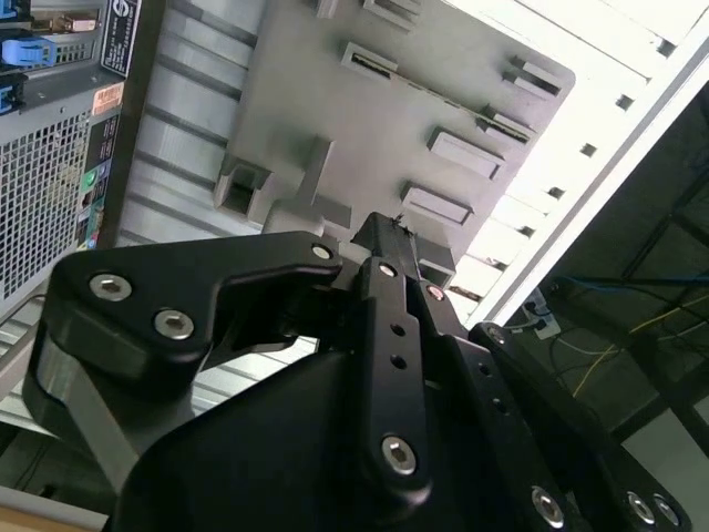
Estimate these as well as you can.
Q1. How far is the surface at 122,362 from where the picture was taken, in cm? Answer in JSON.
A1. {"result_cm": 6.7}

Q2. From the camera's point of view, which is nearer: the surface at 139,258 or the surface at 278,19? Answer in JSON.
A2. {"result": "surface at 139,258"}

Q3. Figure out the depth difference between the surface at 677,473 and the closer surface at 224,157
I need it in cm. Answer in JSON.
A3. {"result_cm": 110.9}

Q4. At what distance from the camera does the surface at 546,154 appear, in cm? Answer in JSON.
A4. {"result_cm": 34.4}

